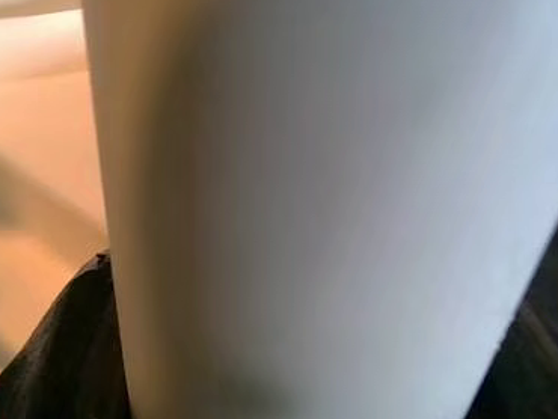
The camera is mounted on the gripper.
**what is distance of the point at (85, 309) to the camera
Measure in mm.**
67 millimetres.

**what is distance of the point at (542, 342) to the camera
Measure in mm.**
65 millimetres.

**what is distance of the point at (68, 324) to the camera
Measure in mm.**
66 millimetres.

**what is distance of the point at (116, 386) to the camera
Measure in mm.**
61 millimetres.

